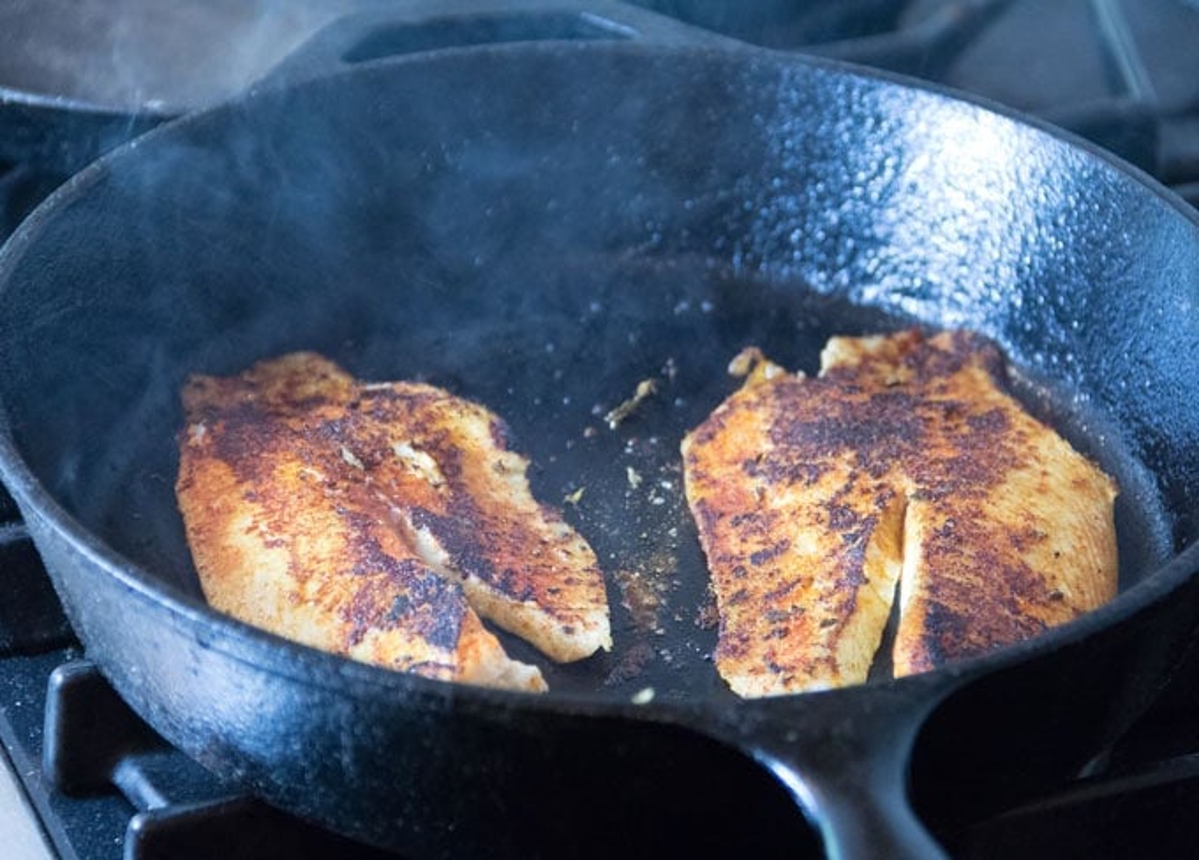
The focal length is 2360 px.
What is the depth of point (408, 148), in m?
0.663
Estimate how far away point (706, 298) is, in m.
0.667
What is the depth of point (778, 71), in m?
0.665
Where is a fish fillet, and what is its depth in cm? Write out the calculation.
Pixel: (891, 515)
Opposite edges: (700, 529), (1113, 497)
Size in the image = sqrt((1113 - 700)^2 + (529 - 497)^2) = 414 px
Physical size ≈ 10.0 cm
Distance from the camera = focal length * physical size / size in the image = 2360 * 10.0 / 414 = 57.0 cm
